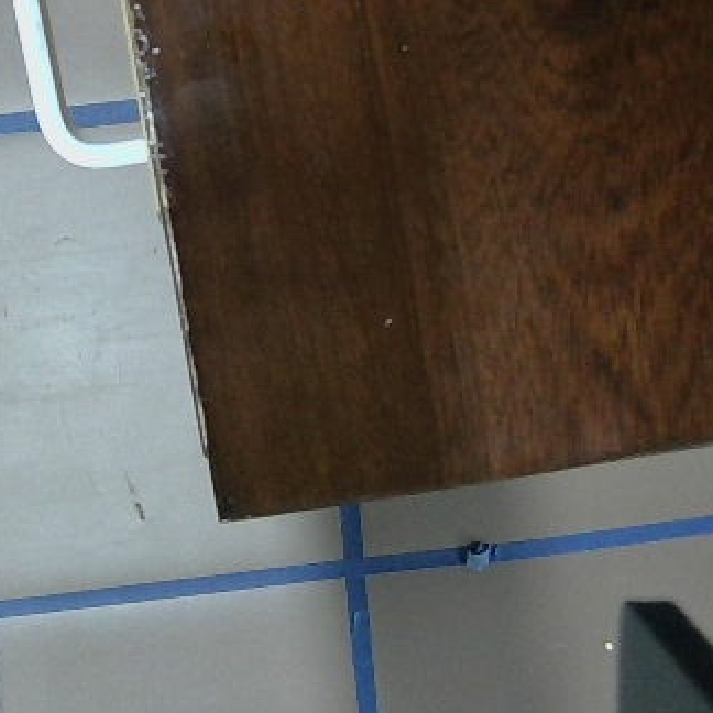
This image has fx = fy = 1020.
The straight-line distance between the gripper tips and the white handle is 17.5 cm.
